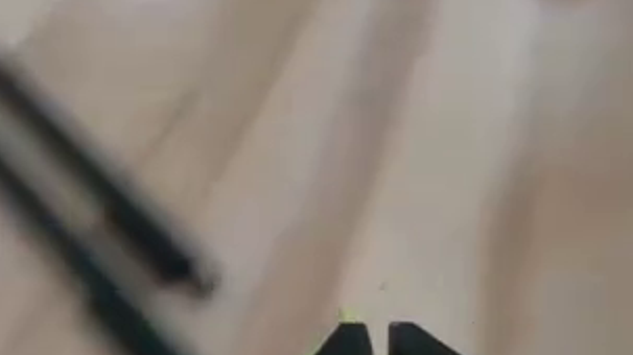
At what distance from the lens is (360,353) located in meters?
0.089

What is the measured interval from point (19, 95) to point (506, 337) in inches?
6.70

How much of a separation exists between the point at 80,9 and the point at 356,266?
0.156 m

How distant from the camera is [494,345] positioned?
17.9 cm

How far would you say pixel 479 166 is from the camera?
22.5 centimetres

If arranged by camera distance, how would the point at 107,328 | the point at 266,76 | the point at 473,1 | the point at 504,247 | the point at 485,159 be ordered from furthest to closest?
the point at 473,1 > the point at 266,76 > the point at 485,159 > the point at 504,247 > the point at 107,328

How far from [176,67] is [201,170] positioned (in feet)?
0.172

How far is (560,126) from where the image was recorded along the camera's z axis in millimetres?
242

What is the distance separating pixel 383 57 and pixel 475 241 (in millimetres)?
90

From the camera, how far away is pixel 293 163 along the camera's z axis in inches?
8.62

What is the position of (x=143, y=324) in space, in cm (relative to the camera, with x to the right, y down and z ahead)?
(-4.4, 3.7, 16.8)

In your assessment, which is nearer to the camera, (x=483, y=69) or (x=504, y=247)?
(x=504, y=247)

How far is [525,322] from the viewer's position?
0.185 m

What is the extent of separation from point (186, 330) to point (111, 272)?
0.026 metres

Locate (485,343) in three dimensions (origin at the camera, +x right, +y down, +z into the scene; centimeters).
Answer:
(4.6, 4.5, 17.9)

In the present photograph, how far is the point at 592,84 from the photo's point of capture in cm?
26.0

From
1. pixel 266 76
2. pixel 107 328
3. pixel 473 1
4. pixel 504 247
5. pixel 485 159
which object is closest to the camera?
pixel 107 328

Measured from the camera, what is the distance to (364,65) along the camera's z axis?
0.256 metres

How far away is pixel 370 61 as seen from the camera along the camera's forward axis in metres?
0.259

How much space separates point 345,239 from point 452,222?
3.4 cm

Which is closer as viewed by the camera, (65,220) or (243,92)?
(65,220)

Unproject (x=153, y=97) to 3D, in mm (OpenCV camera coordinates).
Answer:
(-56, -27, 236)
